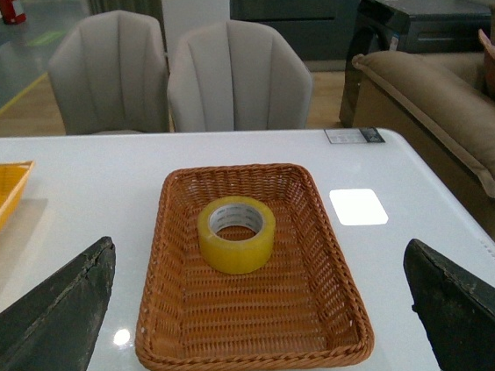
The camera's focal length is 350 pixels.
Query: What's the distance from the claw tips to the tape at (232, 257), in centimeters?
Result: 37.8 centimeters.
